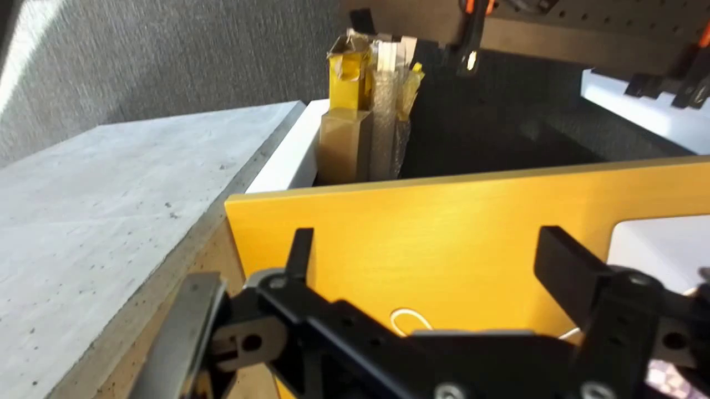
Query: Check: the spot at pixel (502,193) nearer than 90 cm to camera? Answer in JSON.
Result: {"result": true}
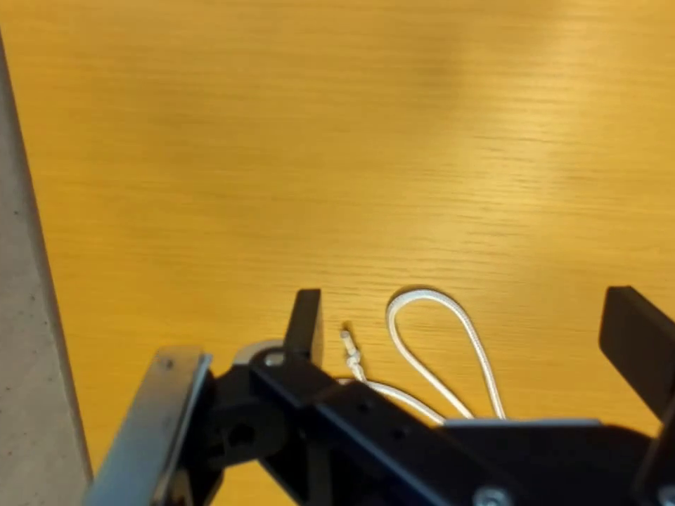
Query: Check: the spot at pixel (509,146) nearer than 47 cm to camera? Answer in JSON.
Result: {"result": true}
